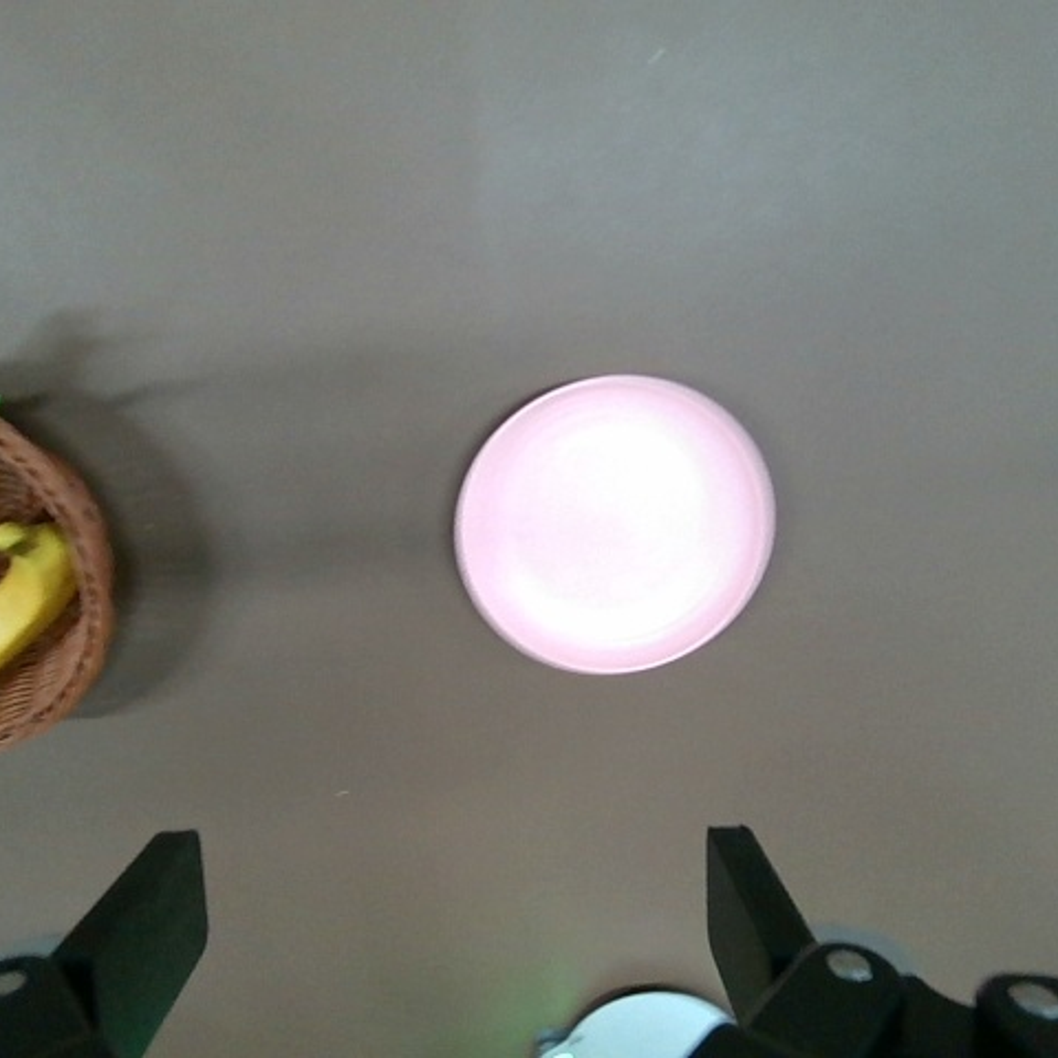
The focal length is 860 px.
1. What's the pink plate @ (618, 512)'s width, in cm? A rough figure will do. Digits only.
20
